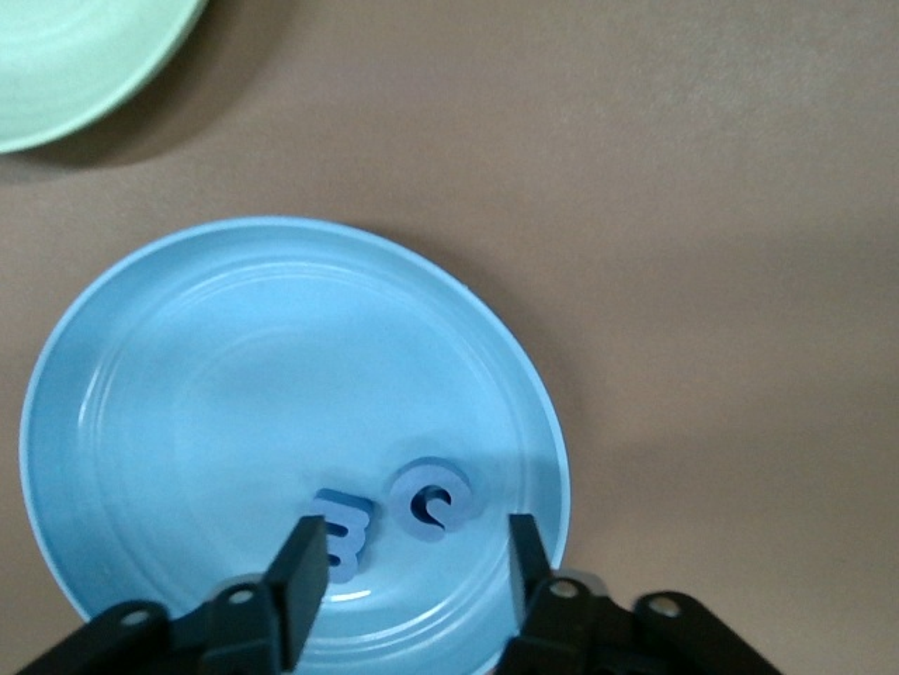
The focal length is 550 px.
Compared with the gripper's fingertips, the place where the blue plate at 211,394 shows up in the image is higher.
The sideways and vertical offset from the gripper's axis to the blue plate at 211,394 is 8.1 cm to the left and 3.4 cm up.
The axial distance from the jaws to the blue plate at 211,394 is 4.8 cm.
